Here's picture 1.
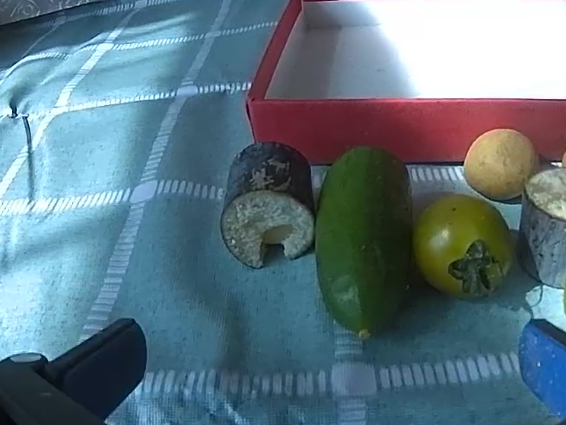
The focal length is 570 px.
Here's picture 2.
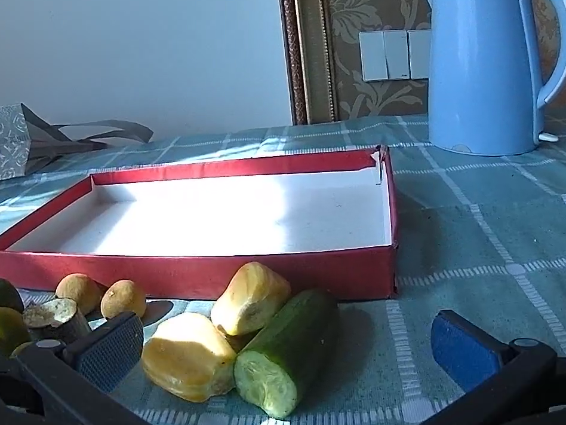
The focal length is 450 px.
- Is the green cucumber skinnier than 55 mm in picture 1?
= Yes
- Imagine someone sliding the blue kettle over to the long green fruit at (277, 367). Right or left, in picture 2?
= left
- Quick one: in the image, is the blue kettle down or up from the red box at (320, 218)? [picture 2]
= up
